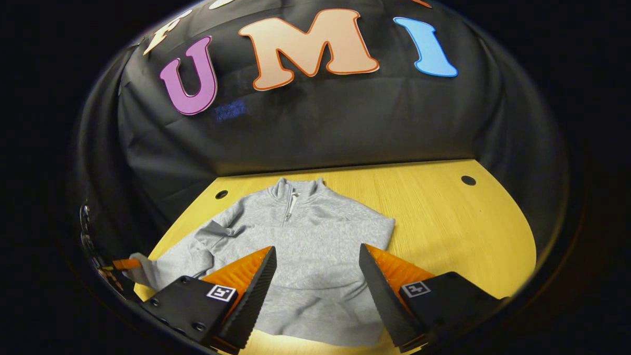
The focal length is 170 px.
Input: Estimate the distance from the camera to the garment @ (305, 233). (Unit: inches) Answer in JSON.
Output: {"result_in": 13.3}
Input: I'm checking: the spot at pixel (290, 304) further than 5 inches from the camera? Answer in JSON.
Output: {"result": true}
Input: Depth check: is the spot at pixel (267, 149) in front of the spot at pixel (216, 223) from the camera's point of view? Answer in JSON.
Output: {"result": false}
Input: How much distance separates the camera from the spot at pixel (281, 81) (inches)? Answer in JSON.
Output: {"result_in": 15.8}
Input: So how far away from us is the spot at pixel (245, 71) in this picture (inches)? Answer in JSON.
Output: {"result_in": 14.8}
Input: Estimate depth: the spot at pixel (270, 153). (Unit: inches) Answer in JSON.
Output: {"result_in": 22.2}
Input: does the spot at pixel (361, 194) sit further than 10 inches away from the lens
Answer in JSON.
Output: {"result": true}
